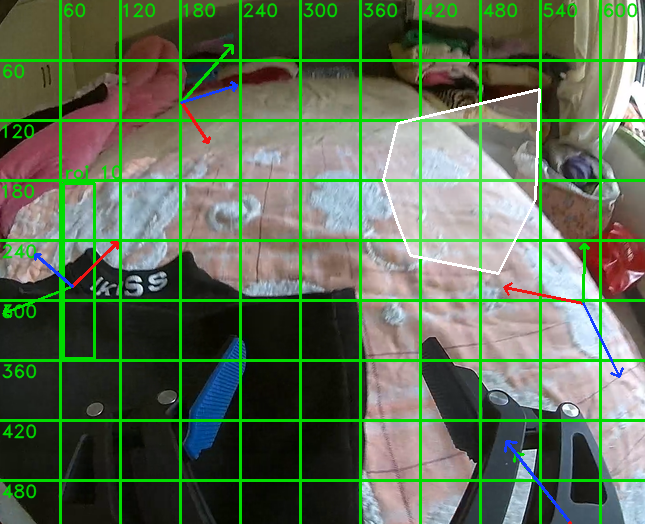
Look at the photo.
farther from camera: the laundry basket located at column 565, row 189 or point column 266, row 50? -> point column 266, row 50
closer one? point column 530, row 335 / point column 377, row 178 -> point column 530, row 335
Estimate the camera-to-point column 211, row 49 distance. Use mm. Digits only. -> 1174
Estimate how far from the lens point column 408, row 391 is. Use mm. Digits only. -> 153
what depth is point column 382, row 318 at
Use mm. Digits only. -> 191
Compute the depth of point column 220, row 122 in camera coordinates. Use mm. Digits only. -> 638
